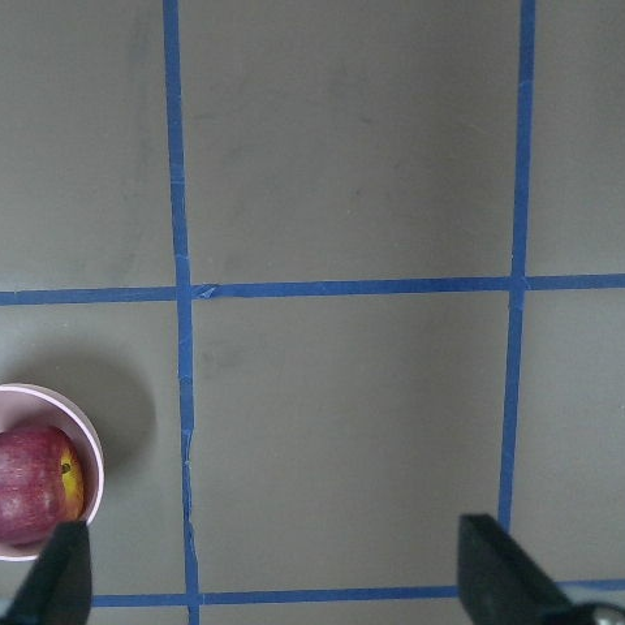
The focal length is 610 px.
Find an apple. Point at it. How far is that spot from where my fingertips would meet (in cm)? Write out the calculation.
Where the fingertips would meet: pixel (270, 532), depth ≈ 16.0 cm
Apple: pixel (21, 478), depth ≈ 37.1 cm
Forward = object depth − fingertip depth = 37.1 − 16.0 = 21.1 cm
Right of the fingertips ≈ -13.7 cm
Down from the fingertips ≈ 4.3 cm
Total distance = √(forward² + right² + down²) = √(21.1² + (-13.7)² + 4.3²) = 25.5 cm
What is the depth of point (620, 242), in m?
0.418
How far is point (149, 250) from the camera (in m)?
0.416
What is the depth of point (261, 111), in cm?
40.2
